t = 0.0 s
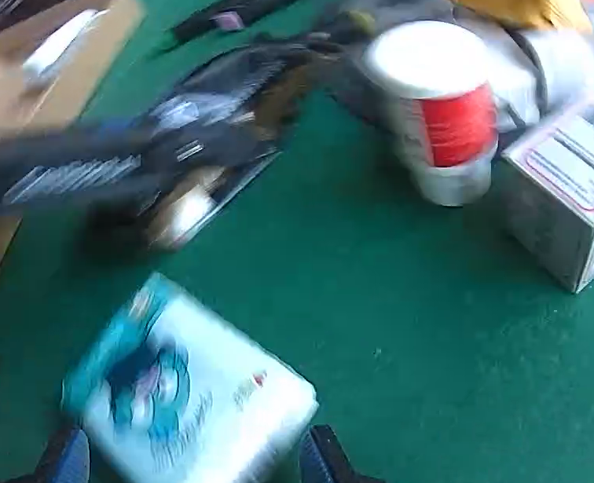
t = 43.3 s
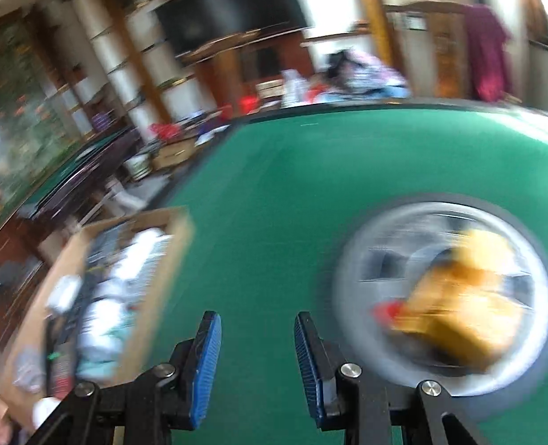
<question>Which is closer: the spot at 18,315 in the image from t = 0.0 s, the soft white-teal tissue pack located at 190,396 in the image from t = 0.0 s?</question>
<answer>the soft white-teal tissue pack located at 190,396 in the image from t = 0.0 s</answer>
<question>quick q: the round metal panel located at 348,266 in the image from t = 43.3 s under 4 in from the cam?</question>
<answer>nope</answer>
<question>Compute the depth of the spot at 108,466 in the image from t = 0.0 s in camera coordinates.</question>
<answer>approximately 5.8 in</answer>
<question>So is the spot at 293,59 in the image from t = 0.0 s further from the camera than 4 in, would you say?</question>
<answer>yep</answer>
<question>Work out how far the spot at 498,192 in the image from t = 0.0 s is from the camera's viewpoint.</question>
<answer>approximately 6.6 in</answer>
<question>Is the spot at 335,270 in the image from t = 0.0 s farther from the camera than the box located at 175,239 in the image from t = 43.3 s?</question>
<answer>nope</answer>
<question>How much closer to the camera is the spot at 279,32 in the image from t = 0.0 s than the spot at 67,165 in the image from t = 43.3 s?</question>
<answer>50.6 in</answer>
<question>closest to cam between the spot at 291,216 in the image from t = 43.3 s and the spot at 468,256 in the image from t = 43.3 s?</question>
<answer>the spot at 468,256 in the image from t = 43.3 s</answer>
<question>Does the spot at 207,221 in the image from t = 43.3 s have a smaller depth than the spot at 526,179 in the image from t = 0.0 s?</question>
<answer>nope</answer>
